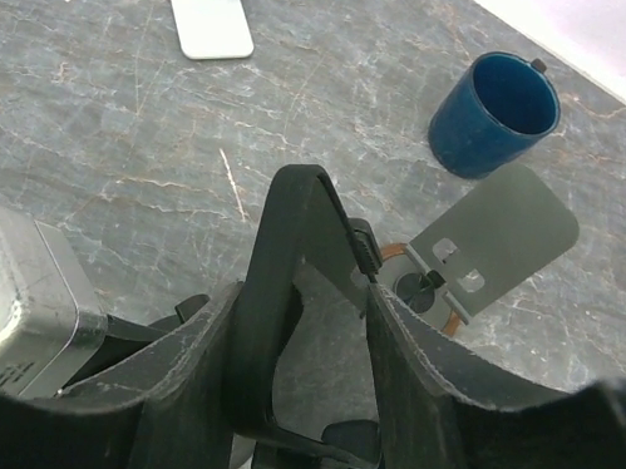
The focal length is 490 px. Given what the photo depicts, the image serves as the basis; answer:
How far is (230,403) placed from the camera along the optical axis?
11.6 centimetres

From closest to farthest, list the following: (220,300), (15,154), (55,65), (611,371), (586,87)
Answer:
(220,300)
(15,154)
(55,65)
(611,371)
(586,87)

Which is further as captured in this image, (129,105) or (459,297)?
(129,105)

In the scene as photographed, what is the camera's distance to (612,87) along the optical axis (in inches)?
23.15

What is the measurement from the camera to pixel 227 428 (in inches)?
4.30

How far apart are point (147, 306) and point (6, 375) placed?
25.9cm

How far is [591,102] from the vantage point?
0.568m

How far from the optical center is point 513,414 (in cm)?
4.2

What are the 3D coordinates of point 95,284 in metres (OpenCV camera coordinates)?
(-0.154, 0.035, 0.348)

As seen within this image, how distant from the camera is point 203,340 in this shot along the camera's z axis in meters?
0.099

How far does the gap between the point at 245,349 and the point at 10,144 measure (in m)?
0.341

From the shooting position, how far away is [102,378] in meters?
0.080

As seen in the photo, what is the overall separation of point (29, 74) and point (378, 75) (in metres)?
0.315

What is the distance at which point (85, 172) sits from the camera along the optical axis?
0.376m

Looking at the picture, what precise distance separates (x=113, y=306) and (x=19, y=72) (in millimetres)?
213

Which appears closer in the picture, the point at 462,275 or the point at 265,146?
the point at 462,275

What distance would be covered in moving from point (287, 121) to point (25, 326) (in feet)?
1.218

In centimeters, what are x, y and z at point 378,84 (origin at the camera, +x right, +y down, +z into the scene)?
(6.6, -15.0, 48.9)

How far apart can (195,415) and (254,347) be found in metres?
0.037

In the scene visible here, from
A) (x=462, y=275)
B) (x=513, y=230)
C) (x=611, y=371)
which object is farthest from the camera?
(x=611, y=371)

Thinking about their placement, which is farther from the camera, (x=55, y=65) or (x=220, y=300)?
(x=55, y=65)

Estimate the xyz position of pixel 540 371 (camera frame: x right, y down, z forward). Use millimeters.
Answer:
(192, 116, 415)

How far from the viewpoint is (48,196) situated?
362 mm
